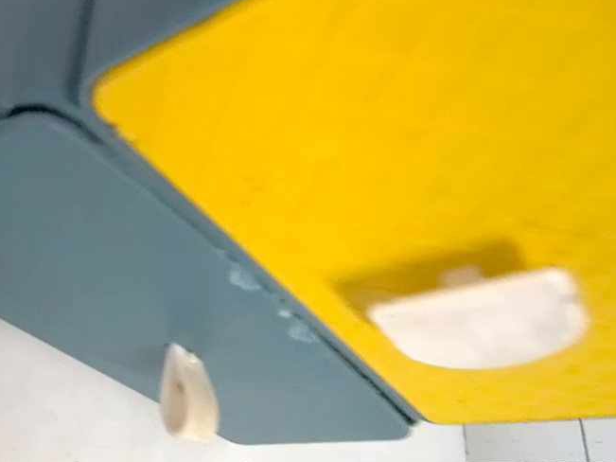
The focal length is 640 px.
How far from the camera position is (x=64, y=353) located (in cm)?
18.0

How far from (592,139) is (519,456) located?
23.88 inches

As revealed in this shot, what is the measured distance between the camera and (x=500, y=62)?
0.313 ft

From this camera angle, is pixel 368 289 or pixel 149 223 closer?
pixel 149 223

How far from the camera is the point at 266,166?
0.359 feet

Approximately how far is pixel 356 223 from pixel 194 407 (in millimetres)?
74

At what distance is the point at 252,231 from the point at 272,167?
0.062 feet

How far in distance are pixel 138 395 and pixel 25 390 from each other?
0.053 metres

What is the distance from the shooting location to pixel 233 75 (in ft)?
0.303

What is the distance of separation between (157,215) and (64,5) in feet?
0.128

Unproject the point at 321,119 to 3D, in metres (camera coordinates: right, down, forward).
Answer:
(0.001, -0.015, 0.101)

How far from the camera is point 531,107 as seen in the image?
0.103 m

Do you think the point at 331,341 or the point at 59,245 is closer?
the point at 59,245

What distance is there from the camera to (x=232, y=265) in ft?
0.449

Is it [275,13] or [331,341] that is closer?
[275,13]

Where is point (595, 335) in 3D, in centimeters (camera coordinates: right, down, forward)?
(5.8, 2.2, 16.5)

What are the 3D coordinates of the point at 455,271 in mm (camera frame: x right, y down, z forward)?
(26, 8, 138)

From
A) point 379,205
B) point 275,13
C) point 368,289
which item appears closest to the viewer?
point 275,13

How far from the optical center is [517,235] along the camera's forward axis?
0.128 m

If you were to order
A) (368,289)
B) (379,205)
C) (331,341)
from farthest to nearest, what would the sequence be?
(331,341)
(368,289)
(379,205)

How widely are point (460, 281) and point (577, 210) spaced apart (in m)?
0.024

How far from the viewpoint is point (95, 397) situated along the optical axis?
0.189 m

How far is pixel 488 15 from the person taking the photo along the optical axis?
89 mm
